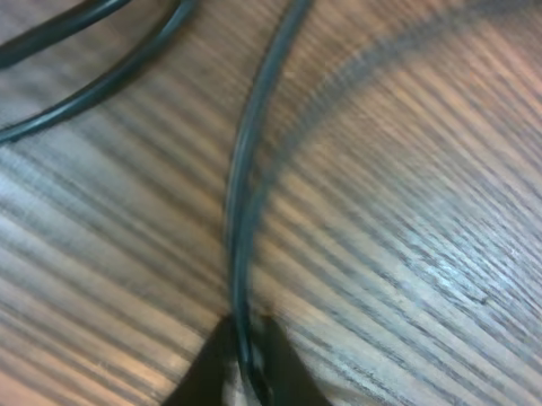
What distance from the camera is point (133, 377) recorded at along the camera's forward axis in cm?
9.9

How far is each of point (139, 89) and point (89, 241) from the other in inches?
1.52

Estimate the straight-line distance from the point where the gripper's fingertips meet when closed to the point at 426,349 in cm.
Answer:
4.8

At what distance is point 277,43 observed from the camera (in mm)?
75

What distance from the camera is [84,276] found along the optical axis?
89 mm

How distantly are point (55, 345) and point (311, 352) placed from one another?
0.069m

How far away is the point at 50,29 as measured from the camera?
0.071 meters

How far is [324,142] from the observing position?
8.1 cm

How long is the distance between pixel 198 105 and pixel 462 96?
0.056 meters

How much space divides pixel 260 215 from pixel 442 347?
0.062 m

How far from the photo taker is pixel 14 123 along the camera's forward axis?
77 millimetres

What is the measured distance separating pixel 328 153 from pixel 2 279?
0.086 meters

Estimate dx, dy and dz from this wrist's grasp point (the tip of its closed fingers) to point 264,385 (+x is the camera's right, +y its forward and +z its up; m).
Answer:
(0.004, 0.007, -0.016)

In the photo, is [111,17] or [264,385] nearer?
[111,17]

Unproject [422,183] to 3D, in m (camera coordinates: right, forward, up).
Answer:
(0.035, 0.086, 0.005)

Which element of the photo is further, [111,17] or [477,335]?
[477,335]

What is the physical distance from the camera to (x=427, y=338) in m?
0.099

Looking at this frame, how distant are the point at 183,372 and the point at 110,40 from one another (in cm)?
8.5

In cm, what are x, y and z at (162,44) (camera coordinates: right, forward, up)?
(-2.2, 7.3, 3.2)

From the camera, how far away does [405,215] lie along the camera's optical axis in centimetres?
8.8

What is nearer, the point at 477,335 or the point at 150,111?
the point at 150,111

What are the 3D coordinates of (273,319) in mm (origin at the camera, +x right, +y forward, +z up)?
(1, 88, -28)

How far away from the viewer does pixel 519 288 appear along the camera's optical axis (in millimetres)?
95

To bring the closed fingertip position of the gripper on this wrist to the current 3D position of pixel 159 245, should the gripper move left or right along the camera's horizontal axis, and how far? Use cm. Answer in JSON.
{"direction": "left", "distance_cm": 2.1}
